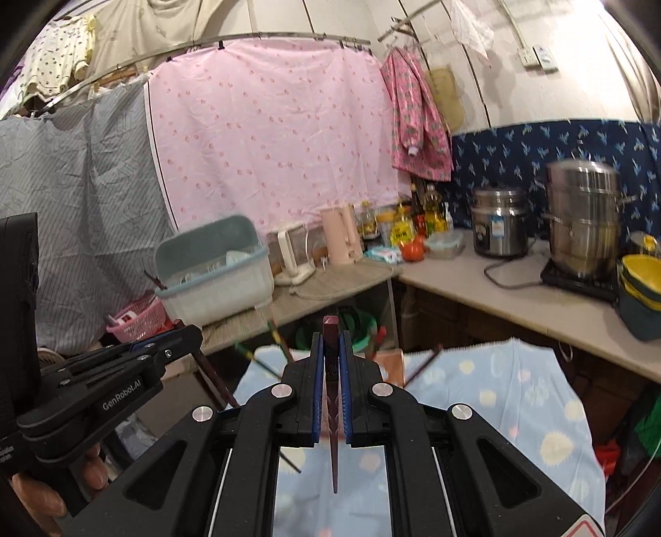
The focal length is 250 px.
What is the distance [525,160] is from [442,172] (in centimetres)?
46.4

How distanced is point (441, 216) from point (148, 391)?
1260mm

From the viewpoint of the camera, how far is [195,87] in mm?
709

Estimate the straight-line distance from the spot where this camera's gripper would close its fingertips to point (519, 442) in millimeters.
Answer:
382

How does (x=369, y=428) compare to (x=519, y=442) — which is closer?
(x=369, y=428)

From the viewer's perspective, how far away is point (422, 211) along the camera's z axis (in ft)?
3.95

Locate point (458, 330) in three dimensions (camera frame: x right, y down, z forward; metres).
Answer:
(0.478, 0.198, 0.876)

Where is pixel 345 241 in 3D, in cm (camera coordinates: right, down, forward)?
(5.4, -15.0, 103.2)

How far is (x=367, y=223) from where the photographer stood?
4.039 ft

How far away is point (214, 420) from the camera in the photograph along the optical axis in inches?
2.40

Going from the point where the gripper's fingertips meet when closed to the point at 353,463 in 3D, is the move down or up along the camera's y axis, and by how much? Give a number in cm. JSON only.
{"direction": "down", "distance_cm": 26.0}

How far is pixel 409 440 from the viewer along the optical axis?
0.179 ft

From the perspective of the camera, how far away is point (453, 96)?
0.99 m

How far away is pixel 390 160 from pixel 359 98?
38.4 centimetres

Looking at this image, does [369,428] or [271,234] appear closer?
[369,428]

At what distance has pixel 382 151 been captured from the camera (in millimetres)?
1219

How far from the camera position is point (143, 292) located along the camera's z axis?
845mm

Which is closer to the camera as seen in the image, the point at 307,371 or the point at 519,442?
the point at 307,371

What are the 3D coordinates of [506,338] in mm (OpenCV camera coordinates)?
(534, 186, 640)

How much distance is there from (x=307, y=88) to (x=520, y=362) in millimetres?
1282

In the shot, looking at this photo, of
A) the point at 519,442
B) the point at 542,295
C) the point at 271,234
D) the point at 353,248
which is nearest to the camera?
the point at 519,442

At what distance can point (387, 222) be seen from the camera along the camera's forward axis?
1.15 metres

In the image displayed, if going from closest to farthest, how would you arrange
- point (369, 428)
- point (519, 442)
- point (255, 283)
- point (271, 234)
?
1. point (369, 428)
2. point (519, 442)
3. point (255, 283)
4. point (271, 234)

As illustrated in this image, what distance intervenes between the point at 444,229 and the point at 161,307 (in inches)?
49.17

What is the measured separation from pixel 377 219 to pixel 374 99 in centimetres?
67.8

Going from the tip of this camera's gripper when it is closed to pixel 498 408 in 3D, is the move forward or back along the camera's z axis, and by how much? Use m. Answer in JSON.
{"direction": "forward", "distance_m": 0.203}

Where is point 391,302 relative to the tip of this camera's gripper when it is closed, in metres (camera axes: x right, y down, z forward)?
(0.230, 0.058, 0.862)
